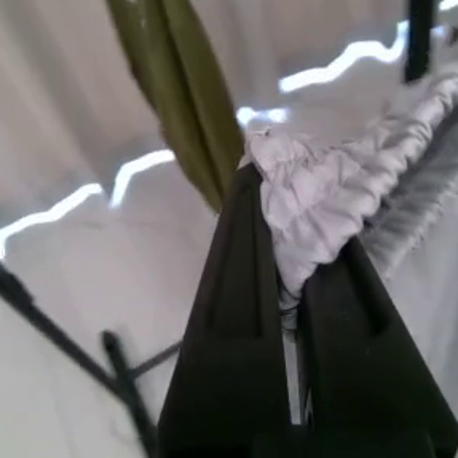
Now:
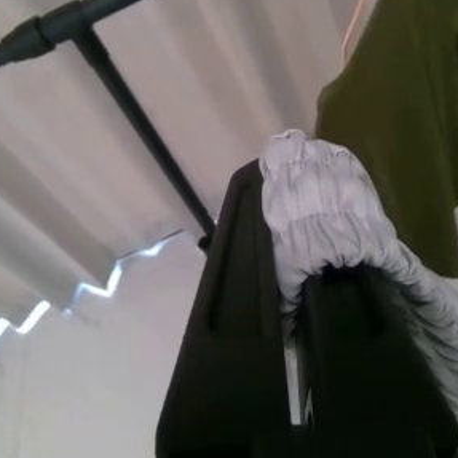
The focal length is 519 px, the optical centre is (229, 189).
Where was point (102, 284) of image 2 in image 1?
out of view
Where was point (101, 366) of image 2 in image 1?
out of view
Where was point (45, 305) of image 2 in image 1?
out of view
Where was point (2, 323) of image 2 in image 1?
out of view
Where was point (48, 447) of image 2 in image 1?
out of view
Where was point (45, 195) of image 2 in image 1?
out of view
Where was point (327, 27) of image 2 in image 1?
out of view
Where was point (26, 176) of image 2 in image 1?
out of view
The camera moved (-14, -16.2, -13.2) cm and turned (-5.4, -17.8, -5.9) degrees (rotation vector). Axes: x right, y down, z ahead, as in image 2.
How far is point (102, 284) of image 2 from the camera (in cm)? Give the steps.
Same point in image 1: out of view, so can't triangulate
Estimated depth ≈ 177.3 cm
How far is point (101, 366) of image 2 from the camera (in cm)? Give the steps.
Same point in image 1: out of view, so can't triangulate
Estimated depth ≈ 158.9 cm
